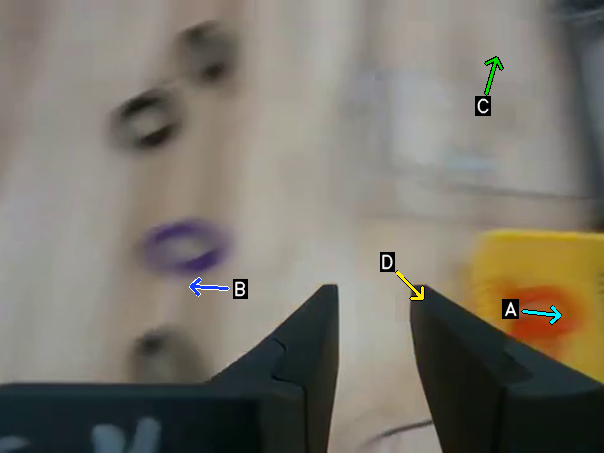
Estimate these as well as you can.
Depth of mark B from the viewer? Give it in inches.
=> 11.9
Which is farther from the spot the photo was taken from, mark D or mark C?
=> mark C
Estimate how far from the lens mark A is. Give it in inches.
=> 12.3
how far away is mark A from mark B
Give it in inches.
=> 11.3
